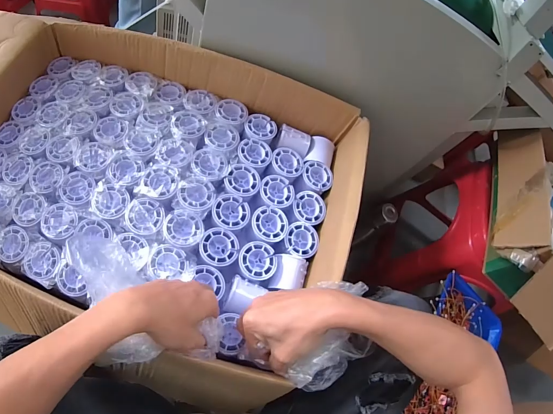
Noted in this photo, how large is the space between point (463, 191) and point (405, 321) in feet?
1.548

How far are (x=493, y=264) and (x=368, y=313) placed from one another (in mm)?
356

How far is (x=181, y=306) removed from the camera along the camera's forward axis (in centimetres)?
29.3

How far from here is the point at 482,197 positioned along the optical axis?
604 millimetres

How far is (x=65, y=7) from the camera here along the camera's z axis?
2.687ft

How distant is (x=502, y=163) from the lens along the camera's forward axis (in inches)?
21.58

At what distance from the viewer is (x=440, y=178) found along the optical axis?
889 mm

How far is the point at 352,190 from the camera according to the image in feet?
1.557

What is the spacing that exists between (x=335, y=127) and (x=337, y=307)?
349mm

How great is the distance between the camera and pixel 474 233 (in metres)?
0.591

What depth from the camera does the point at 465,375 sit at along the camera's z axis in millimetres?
306

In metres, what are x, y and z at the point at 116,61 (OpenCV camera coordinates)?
(-0.276, -0.271, 0.510)

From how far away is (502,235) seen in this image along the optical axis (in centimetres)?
45.1

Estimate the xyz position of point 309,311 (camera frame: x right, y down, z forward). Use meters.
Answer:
(0.034, 0.101, 0.312)

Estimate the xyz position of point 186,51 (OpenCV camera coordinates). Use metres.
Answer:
(-0.132, -0.252, 0.477)
